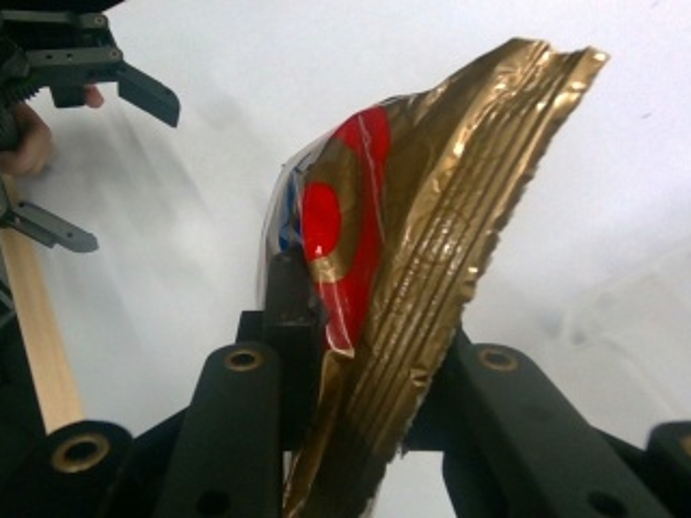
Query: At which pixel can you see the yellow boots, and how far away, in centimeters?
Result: not in the image
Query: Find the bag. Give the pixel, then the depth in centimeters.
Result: (426, 236), 6.7 cm
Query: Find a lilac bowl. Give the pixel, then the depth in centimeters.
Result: not found
